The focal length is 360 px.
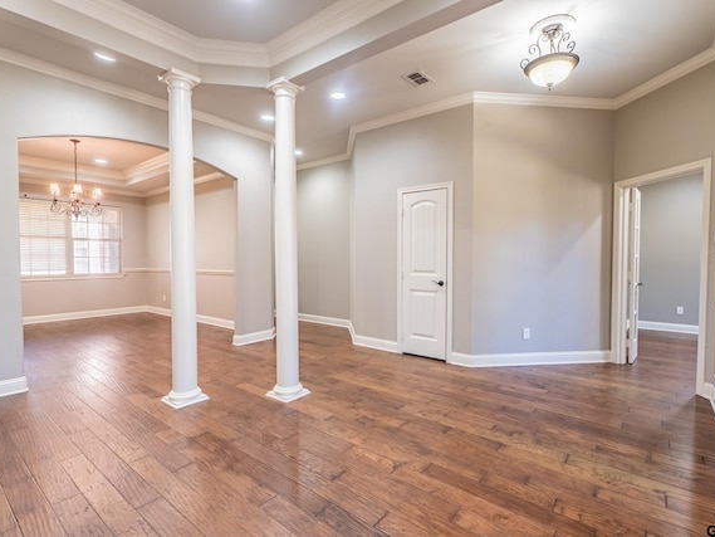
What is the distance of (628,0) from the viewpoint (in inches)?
96.8

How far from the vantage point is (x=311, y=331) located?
6.12m

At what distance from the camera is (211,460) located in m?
2.24

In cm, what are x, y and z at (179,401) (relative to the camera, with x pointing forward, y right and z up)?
(307, -150, -113)

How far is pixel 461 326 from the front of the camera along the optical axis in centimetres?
414

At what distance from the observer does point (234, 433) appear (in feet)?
8.51

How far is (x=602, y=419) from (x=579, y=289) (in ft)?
5.94

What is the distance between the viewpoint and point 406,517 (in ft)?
5.68

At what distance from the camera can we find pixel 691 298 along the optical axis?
5.56 metres

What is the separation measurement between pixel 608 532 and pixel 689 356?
4030mm

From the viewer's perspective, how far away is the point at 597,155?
4072 mm

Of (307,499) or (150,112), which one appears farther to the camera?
(150,112)

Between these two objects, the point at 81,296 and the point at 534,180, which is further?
the point at 81,296

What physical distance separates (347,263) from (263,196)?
6.10 ft

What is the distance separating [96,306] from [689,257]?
1104 cm

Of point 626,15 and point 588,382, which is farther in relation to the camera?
point 588,382

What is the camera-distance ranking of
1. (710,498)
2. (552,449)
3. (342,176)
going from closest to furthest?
(710,498), (552,449), (342,176)

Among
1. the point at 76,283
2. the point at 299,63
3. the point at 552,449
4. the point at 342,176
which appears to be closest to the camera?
the point at 552,449

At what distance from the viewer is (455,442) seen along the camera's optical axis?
2.42 m

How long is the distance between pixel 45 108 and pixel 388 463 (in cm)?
418

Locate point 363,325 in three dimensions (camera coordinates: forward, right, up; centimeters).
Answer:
(504, 10, -80)

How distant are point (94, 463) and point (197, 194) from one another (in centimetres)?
551

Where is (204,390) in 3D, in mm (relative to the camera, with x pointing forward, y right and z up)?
(3425, -1441, -1151)
